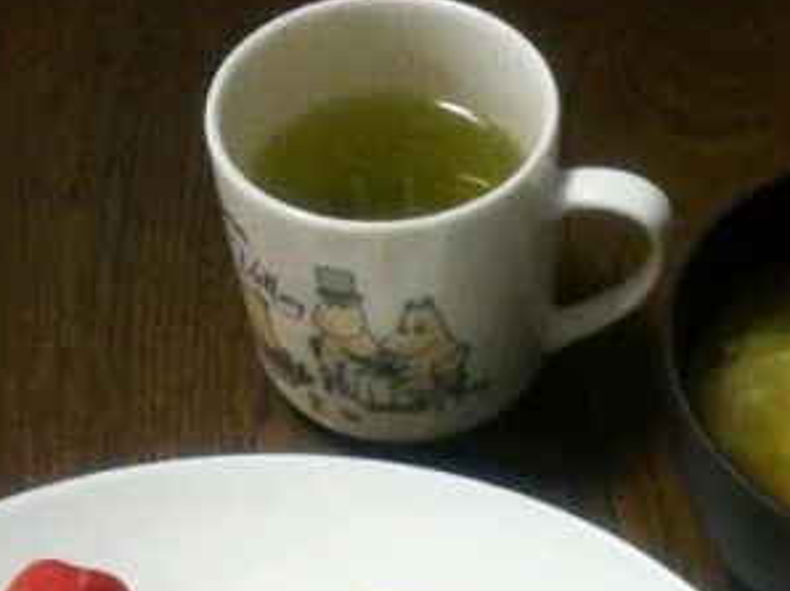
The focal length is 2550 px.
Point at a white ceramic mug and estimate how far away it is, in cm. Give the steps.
Location: (412, 274)
Opposite edges: (332, 3), (475, 422)
Span in the image = sqrt((475 - 332)**2 + (422 - 3)**2) = 443 px
Actual span ~ 10.3 cm
Distance = focal length * actual span / span in the image = 2550 * 10.3 / 443 = 59.3 cm
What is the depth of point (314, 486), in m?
0.592
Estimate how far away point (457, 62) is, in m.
0.611
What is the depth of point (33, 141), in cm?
69.6
